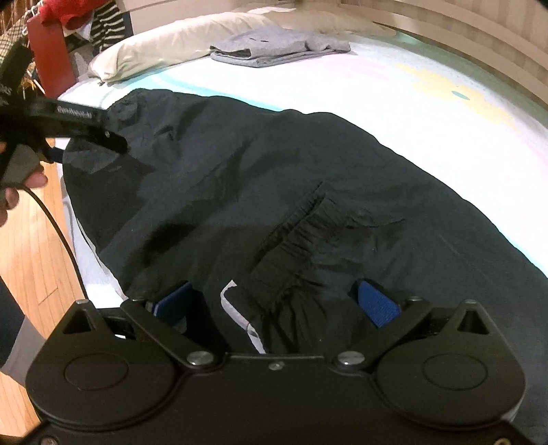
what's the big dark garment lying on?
It's lying on a bed with a mostly white sheet.
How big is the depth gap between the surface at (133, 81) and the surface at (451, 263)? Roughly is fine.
26 cm
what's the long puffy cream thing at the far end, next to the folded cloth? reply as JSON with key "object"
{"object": "pillow"}
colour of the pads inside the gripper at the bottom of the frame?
blue
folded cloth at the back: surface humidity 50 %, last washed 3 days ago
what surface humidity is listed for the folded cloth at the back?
50 %
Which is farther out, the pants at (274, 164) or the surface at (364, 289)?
The pants at (274, 164)
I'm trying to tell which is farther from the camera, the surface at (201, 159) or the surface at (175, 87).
The surface at (175, 87)
